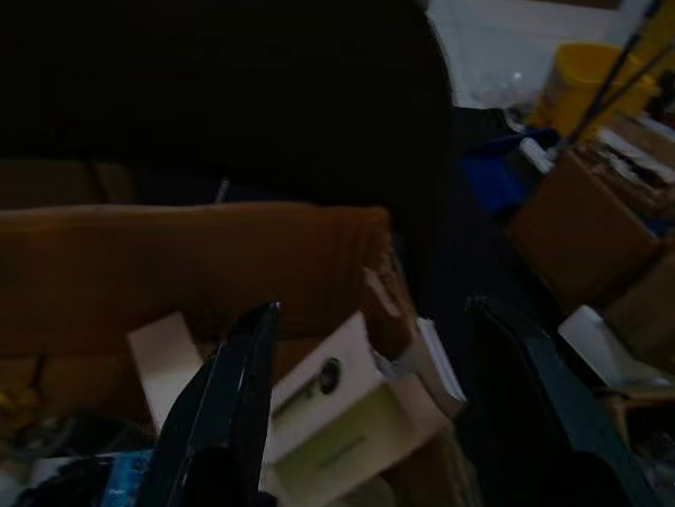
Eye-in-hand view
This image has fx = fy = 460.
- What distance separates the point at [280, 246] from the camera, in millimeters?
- 330 mm
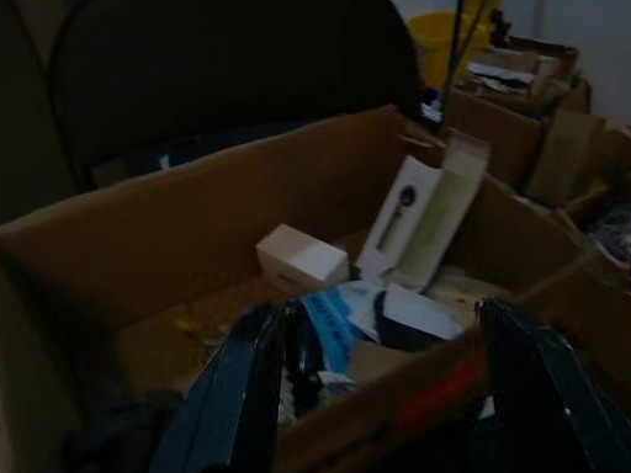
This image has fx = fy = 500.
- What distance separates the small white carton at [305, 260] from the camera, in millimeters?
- 553 mm
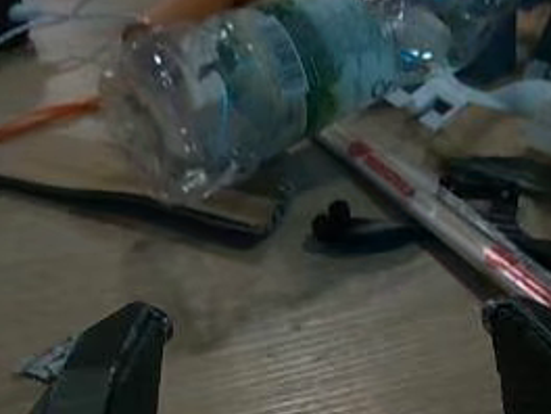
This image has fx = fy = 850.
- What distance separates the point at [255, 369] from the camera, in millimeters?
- 258 mm
